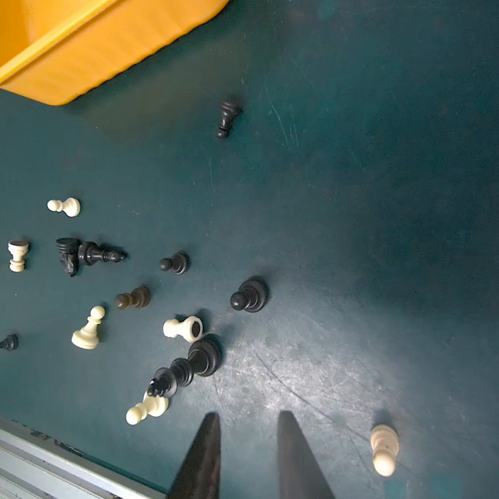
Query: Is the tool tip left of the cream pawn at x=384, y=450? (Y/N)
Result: Y
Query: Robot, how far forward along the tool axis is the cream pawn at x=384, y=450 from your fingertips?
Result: ~1.7 in
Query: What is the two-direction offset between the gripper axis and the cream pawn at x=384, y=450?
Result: 3.1 in right; 2.9 in down
